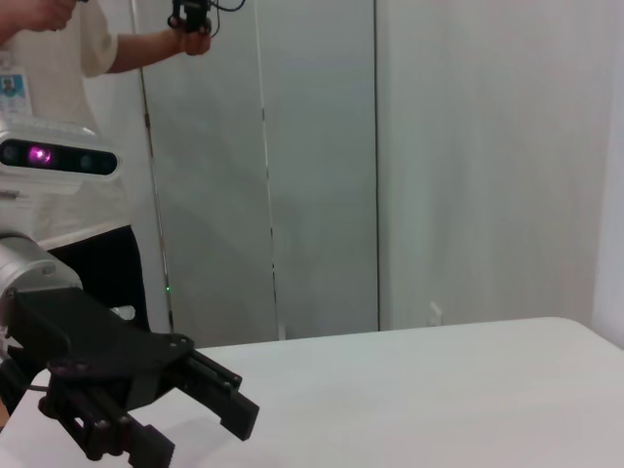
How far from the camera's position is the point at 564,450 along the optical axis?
18.55 inches

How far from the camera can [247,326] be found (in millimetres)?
2141

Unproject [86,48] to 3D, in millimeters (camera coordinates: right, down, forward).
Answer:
(-503, -406, 1290)

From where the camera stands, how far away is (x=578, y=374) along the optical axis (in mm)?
590

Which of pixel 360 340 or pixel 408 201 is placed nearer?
pixel 360 340

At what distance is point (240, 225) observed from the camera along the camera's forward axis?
6.713 feet

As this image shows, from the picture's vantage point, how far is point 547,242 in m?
1.105

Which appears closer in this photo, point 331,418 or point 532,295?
point 331,418

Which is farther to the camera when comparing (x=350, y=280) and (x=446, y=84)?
(x=350, y=280)

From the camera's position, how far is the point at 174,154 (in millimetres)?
1934

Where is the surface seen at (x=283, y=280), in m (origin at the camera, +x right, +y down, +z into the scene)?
(-0.128, 0.161, 2.125)

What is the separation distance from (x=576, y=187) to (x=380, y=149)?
3.451 feet

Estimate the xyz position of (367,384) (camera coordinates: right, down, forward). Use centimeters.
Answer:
(4.7, 14.4, 57.3)

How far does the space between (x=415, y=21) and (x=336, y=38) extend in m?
0.375

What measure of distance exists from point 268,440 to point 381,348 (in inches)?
7.91

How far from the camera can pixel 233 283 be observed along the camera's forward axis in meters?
2.094

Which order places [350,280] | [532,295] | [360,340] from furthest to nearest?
[350,280], [532,295], [360,340]

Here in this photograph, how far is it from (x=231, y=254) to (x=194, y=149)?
0.385m

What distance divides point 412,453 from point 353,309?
68.25 inches

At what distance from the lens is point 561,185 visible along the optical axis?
1.056m

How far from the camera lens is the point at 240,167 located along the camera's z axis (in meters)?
1.992

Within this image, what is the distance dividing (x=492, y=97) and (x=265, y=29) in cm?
91.3

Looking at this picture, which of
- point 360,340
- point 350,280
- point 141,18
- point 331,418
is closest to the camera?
point 331,418
